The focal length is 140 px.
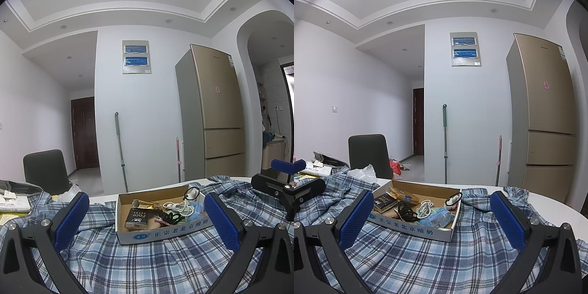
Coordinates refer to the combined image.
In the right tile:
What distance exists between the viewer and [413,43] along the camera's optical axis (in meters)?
1.917

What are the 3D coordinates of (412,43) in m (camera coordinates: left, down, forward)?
(0.456, -1.818, 1.906)

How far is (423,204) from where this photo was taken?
32.8 cm

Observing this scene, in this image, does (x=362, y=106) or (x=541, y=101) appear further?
(x=362, y=106)

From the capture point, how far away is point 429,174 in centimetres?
156.7

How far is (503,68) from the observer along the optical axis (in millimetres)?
1241

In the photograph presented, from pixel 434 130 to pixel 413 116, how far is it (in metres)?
2.981

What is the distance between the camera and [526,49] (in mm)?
738

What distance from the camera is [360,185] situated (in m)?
0.400

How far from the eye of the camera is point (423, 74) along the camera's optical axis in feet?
11.683

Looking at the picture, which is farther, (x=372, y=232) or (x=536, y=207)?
(x=536, y=207)

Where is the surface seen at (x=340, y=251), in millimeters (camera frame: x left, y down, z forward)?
(47, 50, 39)

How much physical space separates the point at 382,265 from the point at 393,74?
355.5 centimetres

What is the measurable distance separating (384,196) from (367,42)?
96.63 inches

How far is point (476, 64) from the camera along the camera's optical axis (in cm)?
129.6

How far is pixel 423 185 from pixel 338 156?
1.837 metres

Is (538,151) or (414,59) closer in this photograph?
(538,151)

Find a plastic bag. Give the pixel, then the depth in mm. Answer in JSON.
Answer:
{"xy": [365, 173], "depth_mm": 491}
